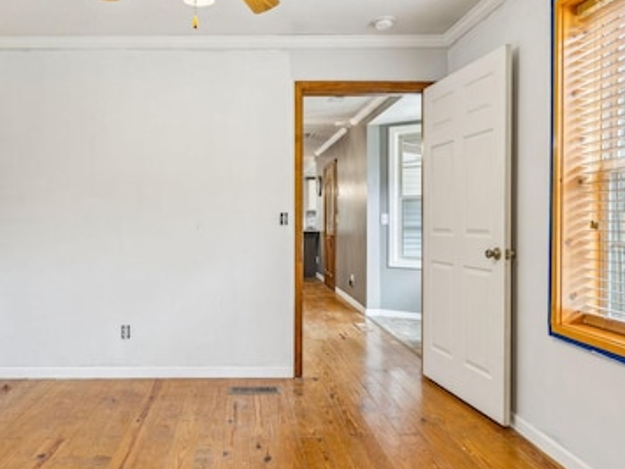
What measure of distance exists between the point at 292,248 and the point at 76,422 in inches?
66.5

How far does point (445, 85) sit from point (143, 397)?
2.69 metres

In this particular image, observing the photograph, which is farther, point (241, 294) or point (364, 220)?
point (364, 220)

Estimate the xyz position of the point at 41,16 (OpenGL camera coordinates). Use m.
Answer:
(-1.67, 1.34, -2.86)

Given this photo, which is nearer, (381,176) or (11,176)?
(11,176)

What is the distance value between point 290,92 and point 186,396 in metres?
2.10

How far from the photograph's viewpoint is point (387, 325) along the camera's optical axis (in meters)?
5.25

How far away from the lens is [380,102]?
514 centimetres

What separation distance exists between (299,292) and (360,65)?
1.62m

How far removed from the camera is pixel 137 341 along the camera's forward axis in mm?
3363

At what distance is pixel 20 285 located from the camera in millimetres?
3251

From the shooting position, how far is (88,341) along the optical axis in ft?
10.9

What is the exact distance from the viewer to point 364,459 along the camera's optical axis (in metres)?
2.40

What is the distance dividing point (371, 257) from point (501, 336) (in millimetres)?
3051

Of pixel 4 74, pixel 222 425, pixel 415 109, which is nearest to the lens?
pixel 222 425

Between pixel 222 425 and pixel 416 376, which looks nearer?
pixel 222 425

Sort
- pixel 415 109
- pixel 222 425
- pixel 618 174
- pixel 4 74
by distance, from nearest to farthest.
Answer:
pixel 618 174, pixel 222 425, pixel 4 74, pixel 415 109

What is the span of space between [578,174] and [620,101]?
0.35m

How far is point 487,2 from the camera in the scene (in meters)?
2.93

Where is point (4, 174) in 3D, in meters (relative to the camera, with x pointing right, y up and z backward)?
(-2.12, 0.41, -3.20)

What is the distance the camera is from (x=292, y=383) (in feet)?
11.1

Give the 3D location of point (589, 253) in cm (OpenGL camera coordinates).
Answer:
(119, -8, -237)

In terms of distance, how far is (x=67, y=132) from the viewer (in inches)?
128
